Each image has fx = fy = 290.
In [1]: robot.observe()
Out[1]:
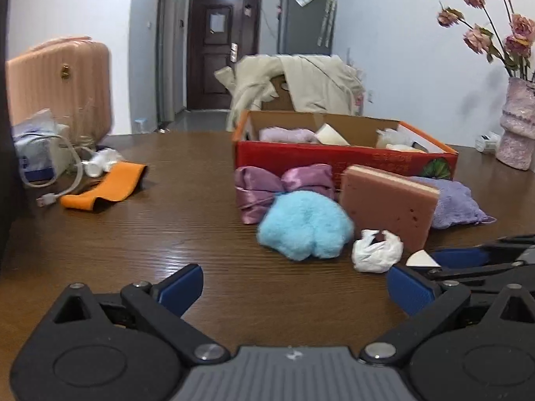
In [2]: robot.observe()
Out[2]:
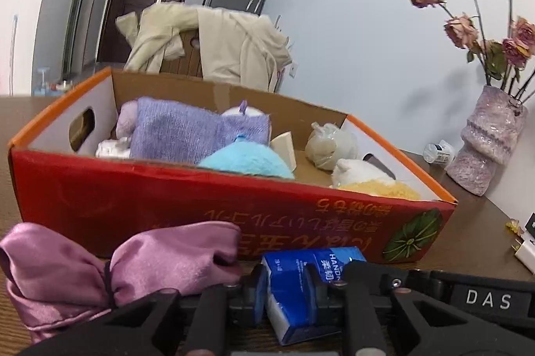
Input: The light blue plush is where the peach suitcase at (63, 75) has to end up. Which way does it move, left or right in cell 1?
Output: right
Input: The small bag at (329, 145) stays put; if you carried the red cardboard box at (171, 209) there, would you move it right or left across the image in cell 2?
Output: right
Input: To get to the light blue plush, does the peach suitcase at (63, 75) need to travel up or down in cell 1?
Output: down
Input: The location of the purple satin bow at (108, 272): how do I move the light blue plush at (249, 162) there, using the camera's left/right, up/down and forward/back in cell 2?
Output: 2.0 inches left, 2.3 inches down and 4.1 inches back
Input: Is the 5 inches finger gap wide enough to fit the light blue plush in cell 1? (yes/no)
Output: yes
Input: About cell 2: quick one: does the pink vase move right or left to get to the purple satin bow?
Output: left
